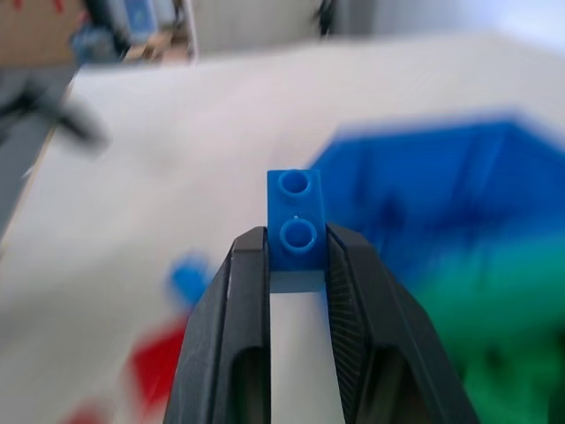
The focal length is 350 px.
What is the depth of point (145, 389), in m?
0.18
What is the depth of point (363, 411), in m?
0.07
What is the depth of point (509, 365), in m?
0.17
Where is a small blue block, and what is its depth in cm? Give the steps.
Position in the image: (295, 200)
Edges: (268, 221), (324, 218)
Size in the image = √((324 − 268)² + (221 − 218)²) = 56 px
True size ≈ 1.6 cm
Depth = focal length × true size ÷ size in the image = 350 × 1.6 ÷ 56 = 10.0 cm
